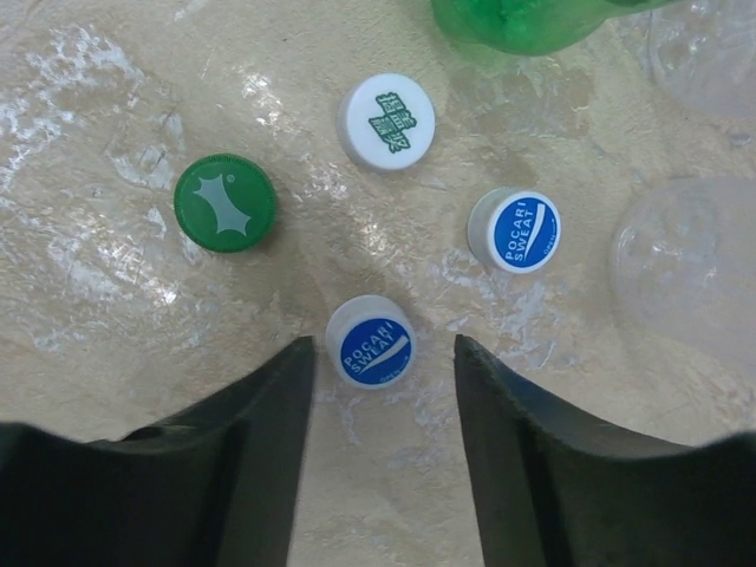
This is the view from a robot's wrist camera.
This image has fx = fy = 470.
Find the left/right offset of the green cap at (225, 200) relative to the tips of the gripper.
=> About 4.6 cm to the left.
What is the current distance between the fingertips and the green bottle at (513, 26)?
=> roughly 9.9 cm
From fingertips to the white cap at (386, 117), what's the distance?
=> That's about 7.1 cm.
Along the approach direction, how far is the green cap at (225, 200) past the fingertips?
=> About 2.5 cm along the axis.
